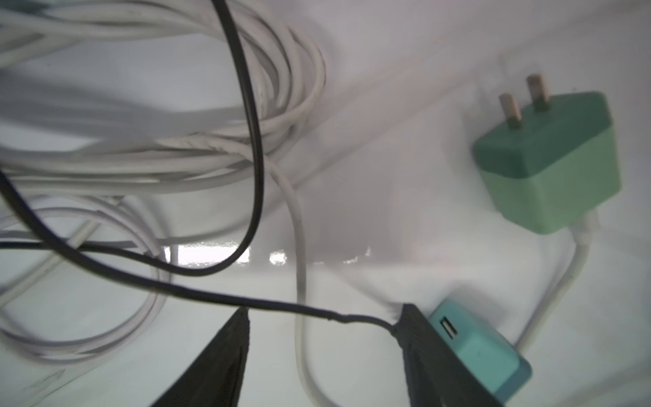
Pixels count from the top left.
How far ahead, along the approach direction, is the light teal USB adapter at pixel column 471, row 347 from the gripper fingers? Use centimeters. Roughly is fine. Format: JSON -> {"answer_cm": 1}
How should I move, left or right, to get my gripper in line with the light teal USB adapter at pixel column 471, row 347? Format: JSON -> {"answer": "right"}
